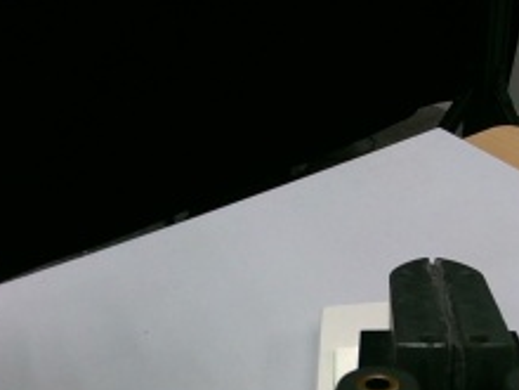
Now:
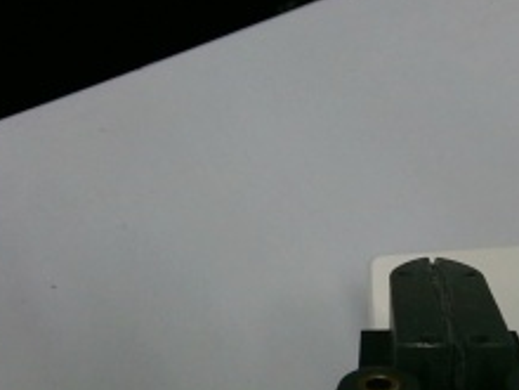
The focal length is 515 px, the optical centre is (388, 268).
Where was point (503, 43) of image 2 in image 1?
[421, 199]
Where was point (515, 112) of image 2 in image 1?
[422, 237]
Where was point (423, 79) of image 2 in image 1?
[370, 220]
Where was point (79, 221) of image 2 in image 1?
[161, 298]
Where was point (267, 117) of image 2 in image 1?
[274, 242]
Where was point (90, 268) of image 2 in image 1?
[168, 322]
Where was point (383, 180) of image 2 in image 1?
[339, 275]
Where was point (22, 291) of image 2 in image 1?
[128, 335]
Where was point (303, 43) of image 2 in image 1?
[299, 200]
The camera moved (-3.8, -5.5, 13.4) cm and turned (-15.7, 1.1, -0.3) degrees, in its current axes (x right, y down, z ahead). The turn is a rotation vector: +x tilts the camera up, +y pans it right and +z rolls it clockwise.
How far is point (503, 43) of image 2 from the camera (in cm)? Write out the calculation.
In image 1: (421, 199)
Lens distortion: small
Without the rotation = (421, 199) rotated by (15.7, -1.1, 0.3) degrees = (414, 46)
Disparity in x = 414 - 503 = -89 px
Pixels from centre = 414 - 388 = 26 px
Depth = (focal length * move right - pixels from centre * move ahead) / disparity = (515 * (-3.8) - 26 * 13.4) / (-89) = (-1957 - 348.4) / (-89) = -2305.4 / (-89) = 25.9 cm
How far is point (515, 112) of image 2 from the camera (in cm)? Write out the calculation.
In image 1: (422, 237)
Lens distortion: small
Without the rotation = (422, 237) rotated by (15.7, -1.1, 0.3) degrees = (414, 90)
Disparity in x = 414 - 515 = -101 px
Pixels from centre = 414 - 388 = 26 px
Depth = (focal length * move right - pixels from centre * move ahead) / disparity = (515 * (-3.8) - 26 * 13.4) / (-101) = (-1957 - 348.4) / (-101) = -2305.4 / (-101) = 22.8 cm
